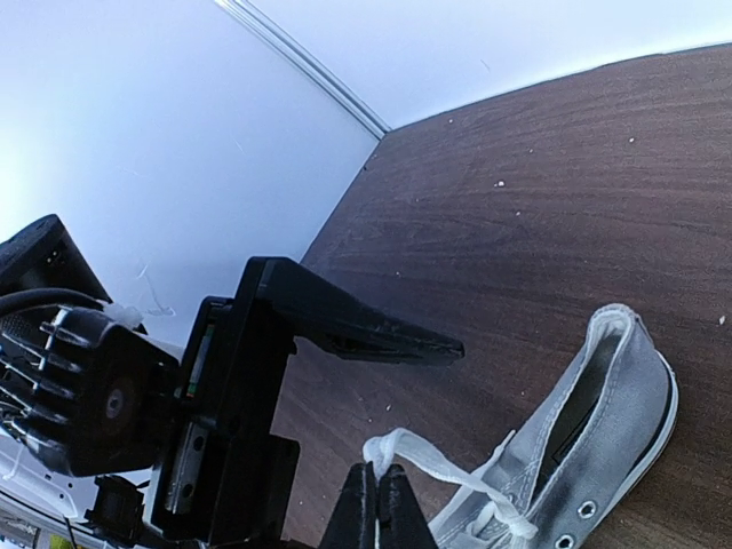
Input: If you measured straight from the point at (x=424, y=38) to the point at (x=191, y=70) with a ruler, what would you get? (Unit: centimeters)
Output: It's about 40.2 centimeters.
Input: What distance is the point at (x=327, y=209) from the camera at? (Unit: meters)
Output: Estimated at 0.731 meters.
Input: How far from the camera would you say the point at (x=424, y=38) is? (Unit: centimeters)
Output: Its depth is about 49.5 centimeters.
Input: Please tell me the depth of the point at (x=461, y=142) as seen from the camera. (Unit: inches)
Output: Depth: 18.6 inches.
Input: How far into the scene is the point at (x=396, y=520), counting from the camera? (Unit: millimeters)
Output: The point at (x=396, y=520) sits about 65 millimeters away.
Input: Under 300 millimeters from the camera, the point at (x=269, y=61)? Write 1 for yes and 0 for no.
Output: 0
